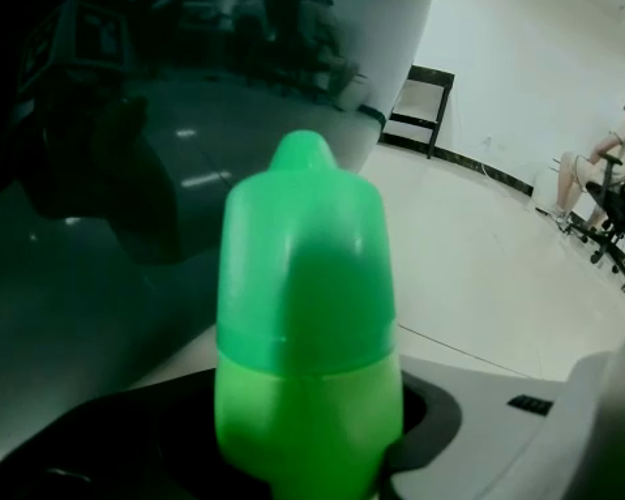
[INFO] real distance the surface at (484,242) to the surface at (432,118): 197.5 cm
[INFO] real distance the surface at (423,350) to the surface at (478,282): 22.3 cm
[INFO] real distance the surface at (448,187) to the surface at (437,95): 152.7 cm
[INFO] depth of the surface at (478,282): 31.6 cm
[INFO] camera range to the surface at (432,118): 166.4 cm
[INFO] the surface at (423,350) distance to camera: 20.7 cm
